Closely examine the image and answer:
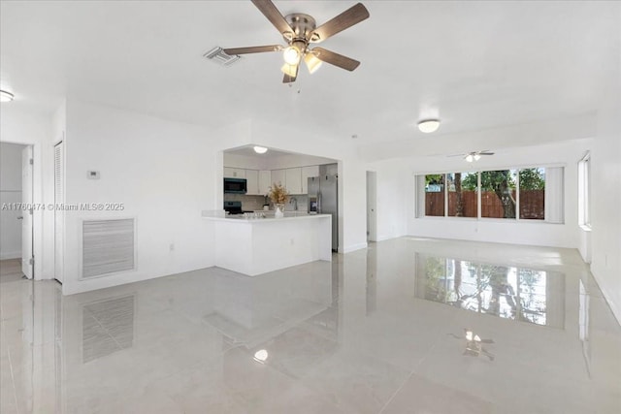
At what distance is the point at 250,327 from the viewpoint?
9.16 ft

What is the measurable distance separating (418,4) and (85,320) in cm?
402

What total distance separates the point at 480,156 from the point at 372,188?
302cm

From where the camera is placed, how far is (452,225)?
8914 millimetres

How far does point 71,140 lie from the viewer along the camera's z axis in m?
3.83

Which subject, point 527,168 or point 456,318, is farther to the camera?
point 527,168

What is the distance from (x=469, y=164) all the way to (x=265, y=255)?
22.3 feet

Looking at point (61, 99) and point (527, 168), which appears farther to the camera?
point (527, 168)

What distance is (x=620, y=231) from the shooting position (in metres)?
2.97

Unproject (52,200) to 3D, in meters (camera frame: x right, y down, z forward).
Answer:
(-3.80, -0.10, 4.37)

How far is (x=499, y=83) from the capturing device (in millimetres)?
3354

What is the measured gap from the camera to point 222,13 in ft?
6.88

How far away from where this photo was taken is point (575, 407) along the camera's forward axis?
1.70 metres

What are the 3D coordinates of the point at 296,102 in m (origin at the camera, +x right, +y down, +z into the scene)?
(-0.19, -1.40, 3.95)

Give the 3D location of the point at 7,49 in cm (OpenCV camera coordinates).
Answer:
(-263, -136, 257)

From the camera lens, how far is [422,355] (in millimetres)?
2287

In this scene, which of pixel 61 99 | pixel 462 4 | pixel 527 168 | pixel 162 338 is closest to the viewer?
pixel 462 4

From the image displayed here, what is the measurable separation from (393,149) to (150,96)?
4747mm

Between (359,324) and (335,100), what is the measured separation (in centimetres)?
272

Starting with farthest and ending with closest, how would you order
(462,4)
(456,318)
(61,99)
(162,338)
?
1. (61,99)
2. (456,318)
3. (162,338)
4. (462,4)

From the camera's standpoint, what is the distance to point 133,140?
436 cm

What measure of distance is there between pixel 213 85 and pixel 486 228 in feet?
26.5

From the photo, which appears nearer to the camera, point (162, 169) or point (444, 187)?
point (162, 169)
